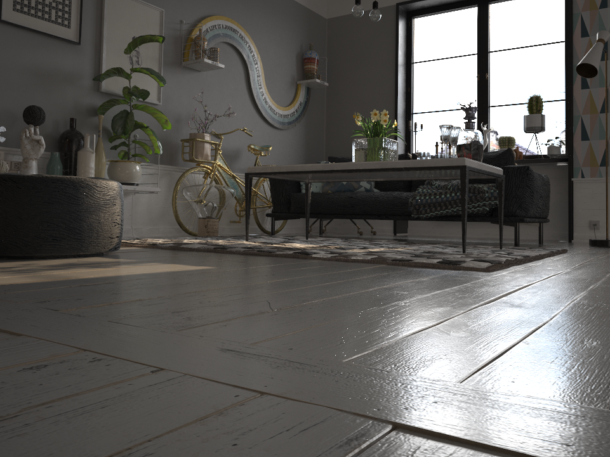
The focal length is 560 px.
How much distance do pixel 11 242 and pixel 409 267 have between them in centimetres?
156

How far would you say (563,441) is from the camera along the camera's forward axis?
0.50 m

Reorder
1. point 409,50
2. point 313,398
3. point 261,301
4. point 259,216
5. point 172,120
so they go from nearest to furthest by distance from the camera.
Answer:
point 313,398
point 261,301
point 172,120
point 259,216
point 409,50

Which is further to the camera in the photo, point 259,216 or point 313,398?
point 259,216

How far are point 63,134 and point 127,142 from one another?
0.63m

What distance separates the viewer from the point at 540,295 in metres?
1.47

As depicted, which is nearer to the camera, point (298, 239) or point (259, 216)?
point (298, 239)

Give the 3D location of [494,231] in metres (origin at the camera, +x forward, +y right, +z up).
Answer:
(5.91, 1.99, -0.03)

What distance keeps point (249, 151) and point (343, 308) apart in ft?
13.9

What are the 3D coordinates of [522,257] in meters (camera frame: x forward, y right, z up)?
(2.65, 1.03, -0.13)

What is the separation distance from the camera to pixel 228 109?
5321 mm

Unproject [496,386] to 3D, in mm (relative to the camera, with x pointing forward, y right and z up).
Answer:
(662, 221, -183)

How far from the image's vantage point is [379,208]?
445 cm

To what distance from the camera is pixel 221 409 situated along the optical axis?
22.6 inches

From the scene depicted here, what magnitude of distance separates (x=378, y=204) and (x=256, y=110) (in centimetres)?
191

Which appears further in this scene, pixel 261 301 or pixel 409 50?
pixel 409 50

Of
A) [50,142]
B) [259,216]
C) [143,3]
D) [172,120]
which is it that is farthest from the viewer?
[259,216]

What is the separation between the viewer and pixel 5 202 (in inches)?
86.8

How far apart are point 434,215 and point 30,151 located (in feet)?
9.12

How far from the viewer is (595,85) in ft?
16.7

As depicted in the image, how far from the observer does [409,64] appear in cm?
634

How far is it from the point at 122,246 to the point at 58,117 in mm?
1225

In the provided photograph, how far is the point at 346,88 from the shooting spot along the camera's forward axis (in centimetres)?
658
